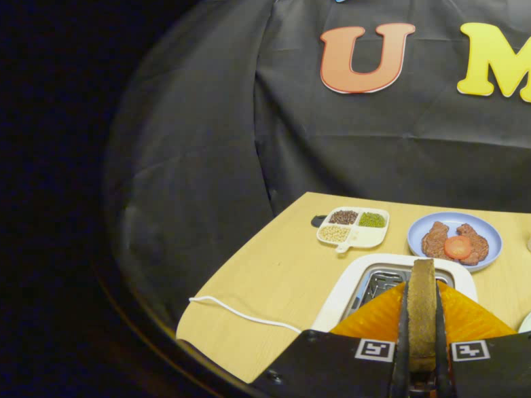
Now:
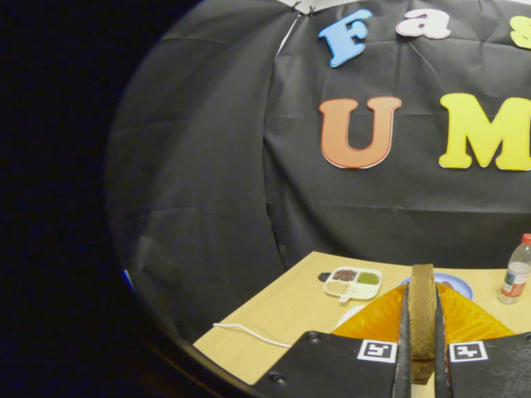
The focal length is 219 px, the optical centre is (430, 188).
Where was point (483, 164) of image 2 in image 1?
[506, 93]
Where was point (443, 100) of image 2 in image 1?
[464, 27]
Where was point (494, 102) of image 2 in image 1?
[519, 36]
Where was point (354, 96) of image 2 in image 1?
[362, 24]
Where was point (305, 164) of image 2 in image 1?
[301, 93]
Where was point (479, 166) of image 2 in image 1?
[501, 95]
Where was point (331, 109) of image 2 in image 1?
[334, 36]
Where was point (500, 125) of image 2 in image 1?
[526, 57]
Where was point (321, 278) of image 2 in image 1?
[315, 222]
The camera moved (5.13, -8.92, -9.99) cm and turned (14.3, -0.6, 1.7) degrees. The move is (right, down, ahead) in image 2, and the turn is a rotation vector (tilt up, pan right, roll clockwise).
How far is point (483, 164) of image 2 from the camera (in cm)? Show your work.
Match in image 1: (506, 93)
Lens distortion: too large to triangulate
Depth ~ 77.0 cm
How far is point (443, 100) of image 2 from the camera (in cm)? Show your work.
Match in image 1: (464, 27)
Lens distortion: too large to triangulate
Depth ~ 73.8 cm
